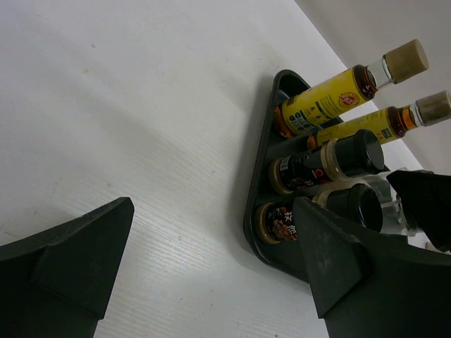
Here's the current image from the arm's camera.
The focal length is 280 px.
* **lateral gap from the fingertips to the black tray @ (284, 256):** right by 7.1cm
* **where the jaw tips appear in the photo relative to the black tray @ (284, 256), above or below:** above
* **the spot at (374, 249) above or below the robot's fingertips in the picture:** below
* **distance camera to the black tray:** 28.3cm
